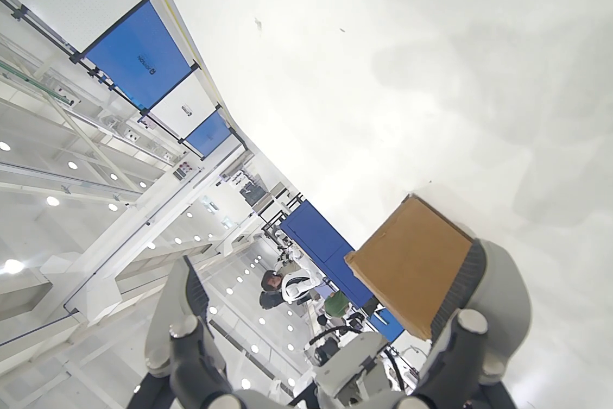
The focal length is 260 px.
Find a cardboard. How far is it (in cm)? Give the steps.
Position in the image: (410, 260)
Edge pixels: (381, 303), (459, 229)
Span in the image = sqrt((459 - 381)**2 + (303 - 229)**2) = 108 px
Real span ~ 8.3 cm
Distance from the camera = focal length * real span / span in the image = 260 * 8.3 / 108 = 20.0 cm
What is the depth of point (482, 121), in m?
0.124
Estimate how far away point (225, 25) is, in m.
0.265
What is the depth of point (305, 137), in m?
0.345
